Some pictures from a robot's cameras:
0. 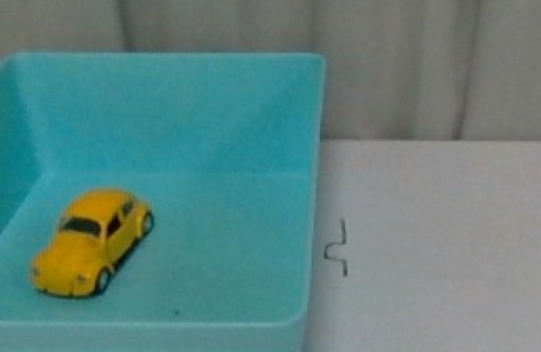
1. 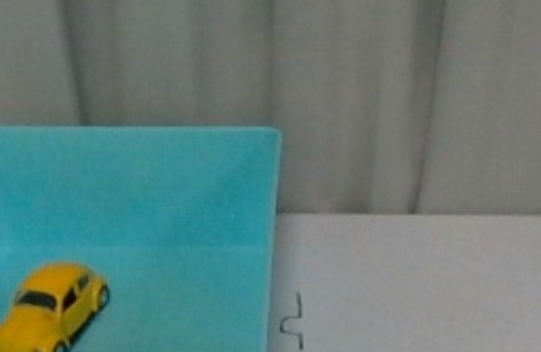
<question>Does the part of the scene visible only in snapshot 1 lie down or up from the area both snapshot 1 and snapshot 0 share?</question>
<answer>up</answer>
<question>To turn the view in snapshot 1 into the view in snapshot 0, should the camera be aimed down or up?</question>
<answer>down</answer>
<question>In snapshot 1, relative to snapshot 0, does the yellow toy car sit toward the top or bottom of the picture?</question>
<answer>bottom</answer>
